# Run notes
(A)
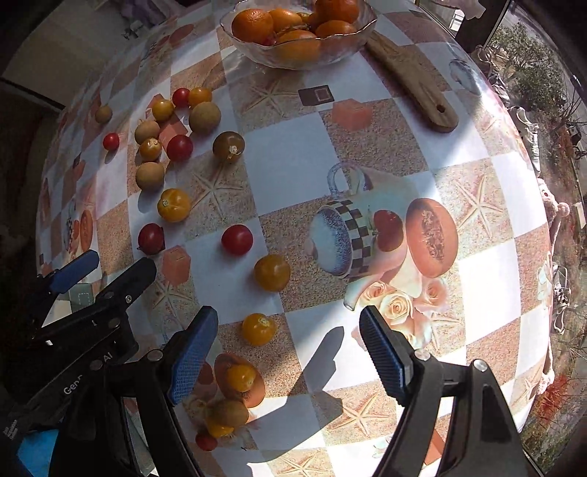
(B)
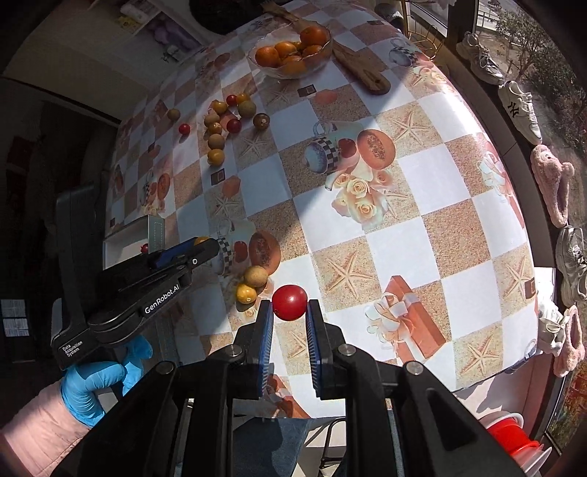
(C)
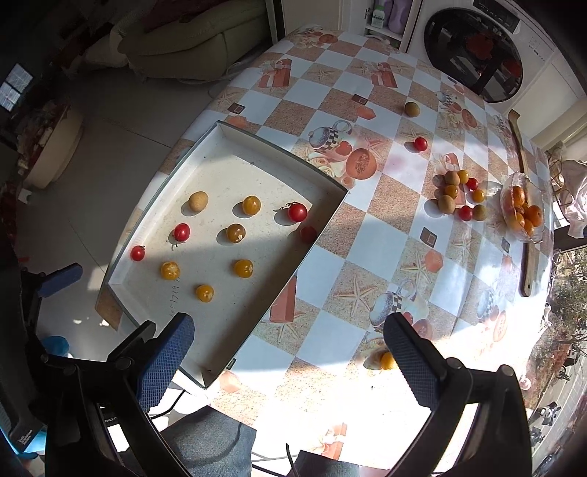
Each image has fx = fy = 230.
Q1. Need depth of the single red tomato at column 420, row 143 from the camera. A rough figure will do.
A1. 266 mm.

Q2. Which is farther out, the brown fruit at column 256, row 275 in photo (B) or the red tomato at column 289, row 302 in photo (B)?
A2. The brown fruit.

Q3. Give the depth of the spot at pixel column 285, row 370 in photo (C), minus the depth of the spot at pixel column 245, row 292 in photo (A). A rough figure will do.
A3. 99 mm.

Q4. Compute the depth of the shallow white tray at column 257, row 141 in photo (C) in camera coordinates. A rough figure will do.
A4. 269 mm.

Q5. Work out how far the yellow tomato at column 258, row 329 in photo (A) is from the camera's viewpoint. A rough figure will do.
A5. 132 mm.

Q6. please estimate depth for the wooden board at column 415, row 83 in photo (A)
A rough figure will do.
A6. 120 mm.

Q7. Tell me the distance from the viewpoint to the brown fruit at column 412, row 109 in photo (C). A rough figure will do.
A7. 272 mm.

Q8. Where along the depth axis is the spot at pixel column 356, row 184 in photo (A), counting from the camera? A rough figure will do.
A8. 139 mm.

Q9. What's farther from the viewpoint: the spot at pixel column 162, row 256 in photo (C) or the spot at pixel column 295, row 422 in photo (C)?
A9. The spot at pixel column 162, row 256 in photo (C).

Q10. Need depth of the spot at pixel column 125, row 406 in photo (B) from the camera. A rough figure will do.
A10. 41 mm.

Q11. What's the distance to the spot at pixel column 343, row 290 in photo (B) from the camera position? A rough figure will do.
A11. 224 mm.

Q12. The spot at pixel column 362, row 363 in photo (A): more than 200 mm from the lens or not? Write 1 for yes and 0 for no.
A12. 0

